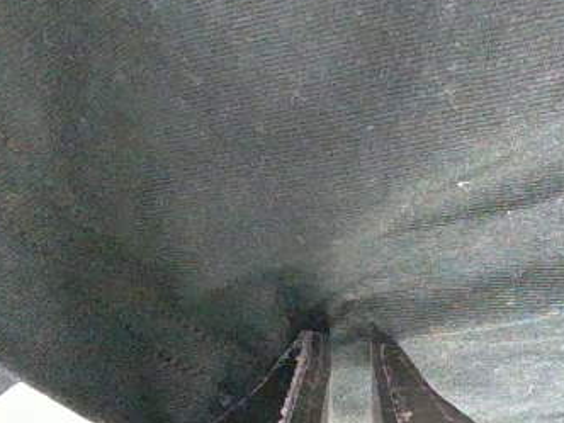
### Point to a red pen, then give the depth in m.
I can't tell, because I don't see any red pen.

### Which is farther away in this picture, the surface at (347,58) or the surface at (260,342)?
the surface at (260,342)

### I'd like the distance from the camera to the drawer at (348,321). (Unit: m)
I can't find the drawer in this picture.

